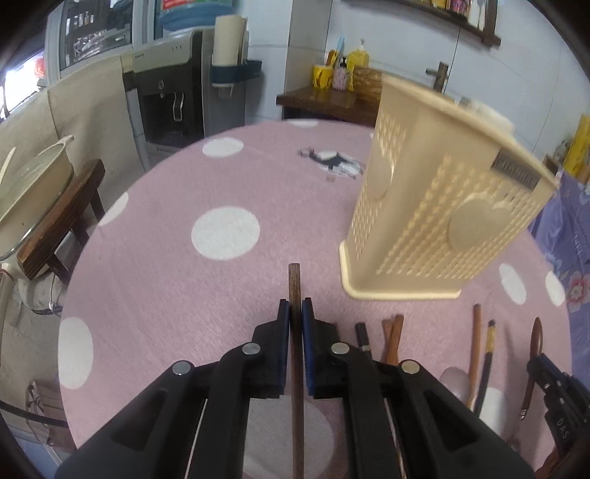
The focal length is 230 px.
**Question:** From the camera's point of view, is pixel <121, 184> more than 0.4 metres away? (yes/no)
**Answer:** yes

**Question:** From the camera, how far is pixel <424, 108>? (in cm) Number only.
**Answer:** 6.7

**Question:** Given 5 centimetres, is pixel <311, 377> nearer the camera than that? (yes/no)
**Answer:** no

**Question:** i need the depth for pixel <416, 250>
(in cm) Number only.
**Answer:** 13.2

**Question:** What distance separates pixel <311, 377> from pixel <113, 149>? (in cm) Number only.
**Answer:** 94.9

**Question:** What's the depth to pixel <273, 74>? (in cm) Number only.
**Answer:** 62.9

